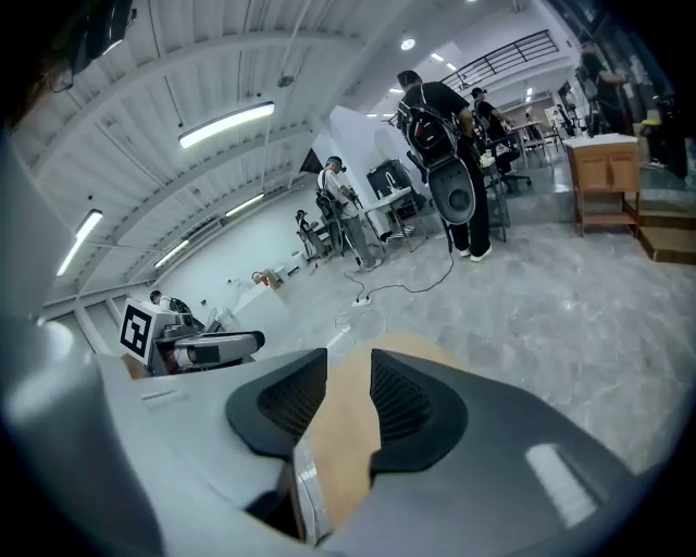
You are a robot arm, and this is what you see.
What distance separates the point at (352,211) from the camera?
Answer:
2.09 meters.
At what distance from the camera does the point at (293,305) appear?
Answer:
2.98 meters.
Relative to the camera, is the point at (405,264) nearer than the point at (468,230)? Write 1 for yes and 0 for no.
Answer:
0
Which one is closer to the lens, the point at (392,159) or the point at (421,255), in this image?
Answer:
The point at (421,255).
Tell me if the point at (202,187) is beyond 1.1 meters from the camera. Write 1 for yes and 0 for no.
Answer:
1
